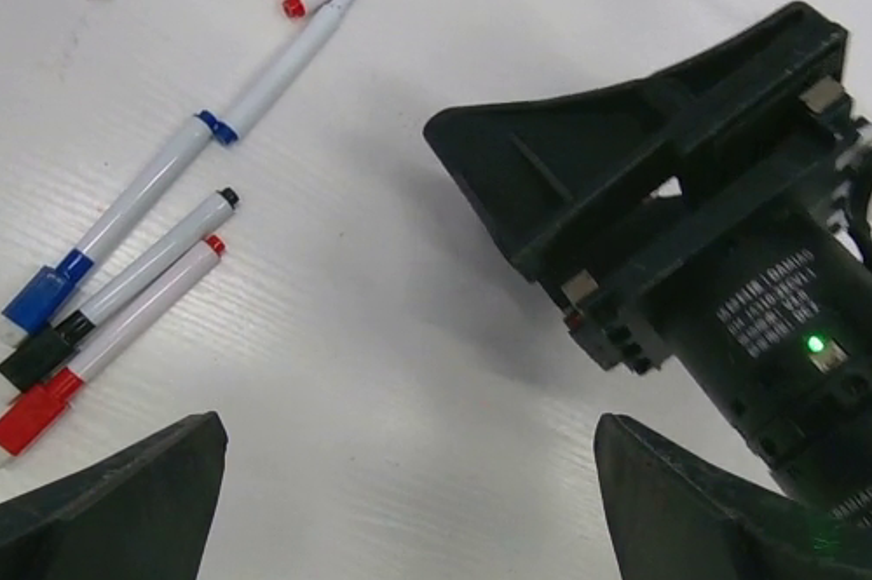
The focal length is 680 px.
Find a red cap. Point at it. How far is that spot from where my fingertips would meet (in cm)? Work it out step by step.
Where the fingertips would meet: at (408, 429), depth ≈ 14.9 cm
Red cap: at (40, 406), depth ≈ 23.6 cm
Forward = object depth - fingertip depth = 23.6 - 14.9 = 8.7 cm
Right of the fingertips ≈ -13.2 cm
Down from the fingertips ≈ 0.2 cm
Distance = √(forward² + right² + down²) = √(8.7² + (-13.2)² + 0.2²) = 15.8 cm
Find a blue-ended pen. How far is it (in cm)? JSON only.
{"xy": [44, 293], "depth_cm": 23.4}
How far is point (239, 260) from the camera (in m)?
0.266
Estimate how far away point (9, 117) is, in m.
0.242
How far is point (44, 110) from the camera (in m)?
0.246
